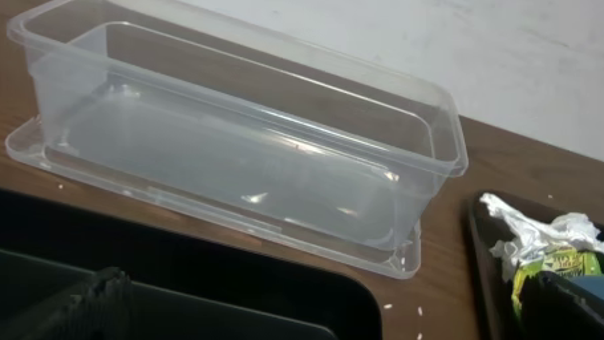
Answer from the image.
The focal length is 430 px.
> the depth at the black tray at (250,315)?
Roughly 265 millimetres.
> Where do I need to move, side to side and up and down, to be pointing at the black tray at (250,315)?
About 48 millimetres left and 140 millimetres down.
